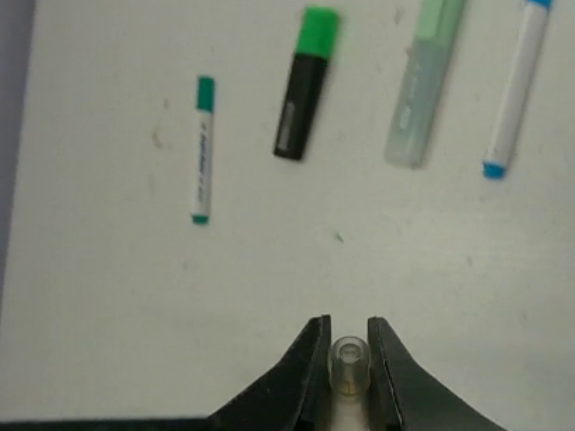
Measured from the camera, point (216, 223) is 45 cm away.
The distance from the camera to point (96, 130) exceeds that to point (364, 306) by 26 cm.
The segment joining point (96, 130) and point (236, 423) has a length of 57 cm.
Between point (50, 110) and point (451, 50), the nearer to the camera turns out to be point (451, 50).
In camera coordinates, point (236, 423) has a depth of 8 cm.
Point (553, 124) lies at roughly 27 cm from the camera.
